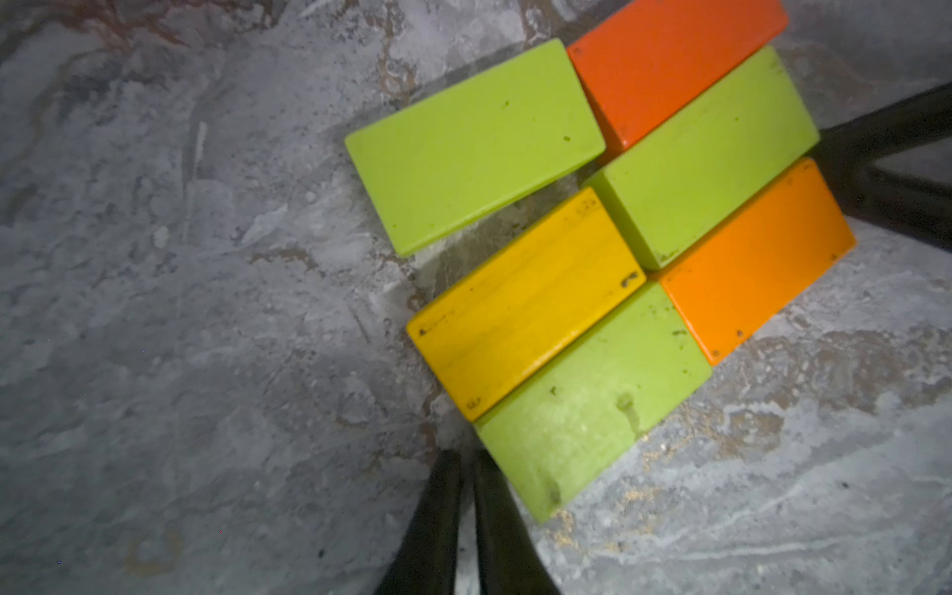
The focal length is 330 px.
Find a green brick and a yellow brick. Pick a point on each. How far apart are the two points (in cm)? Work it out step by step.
Green brick: at (725, 145), depth ≈ 9.2 cm
Yellow brick: at (504, 321), depth ≈ 8.4 cm
Offset in the image plane ≈ 7.6 cm
Depth offset = 9.2 − 8.4 = 0.8 cm
Total distance = √(offset in the image plane² + depth offset²) = √(7.6² + 0.8²) = 7.6 cm
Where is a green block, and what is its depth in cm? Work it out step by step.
Pixel: (491, 139)
Edge pixels: (371, 198), (584, 97)
Span in pixels = √((584 − 371)² + (198 − 97)²) = 236 px
True span ≈ 6.0 cm
Distance from the camera = focal length × true span ÷ span in pixels = 330 × 6.0 ÷ 236 = 8.4 cm
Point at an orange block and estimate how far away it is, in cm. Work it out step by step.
Pixel: (751, 265)
Edge pixels: (727, 218), (791, 299)
Span in pixels = √((791 − 727)² + (299 − 218)²) = 103 px
True span ≈ 2.9 cm
Distance from the camera = focal length × true span ÷ span in pixels = 330 × 2.9 ÷ 103 = 9.3 cm
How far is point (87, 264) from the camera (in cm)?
7.9
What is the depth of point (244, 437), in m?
0.084
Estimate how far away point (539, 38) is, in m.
0.093
